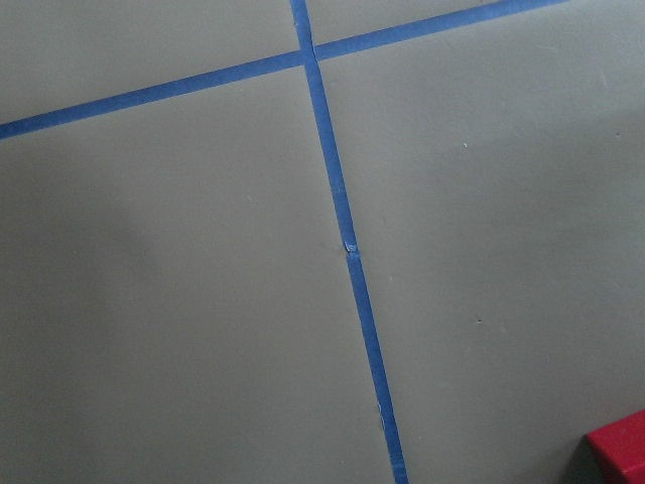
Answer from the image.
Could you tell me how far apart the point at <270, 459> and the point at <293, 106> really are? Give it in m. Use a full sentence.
The distance of the point at <270, 459> from the point at <293, 106> is about 0.256 meters.

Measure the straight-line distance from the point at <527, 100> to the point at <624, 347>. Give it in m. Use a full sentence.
The straight-line distance between the point at <527, 100> and the point at <624, 347> is 0.185 meters.

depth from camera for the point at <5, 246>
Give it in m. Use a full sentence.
The estimated depth of the point at <5, 246> from the camera is 0.338 meters.

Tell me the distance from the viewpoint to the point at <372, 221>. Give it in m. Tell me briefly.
The depth of the point at <372, 221> is 0.325 meters.

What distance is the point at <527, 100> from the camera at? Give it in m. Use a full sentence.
By my estimate, the point at <527, 100> is 0.311 meters from the camera.

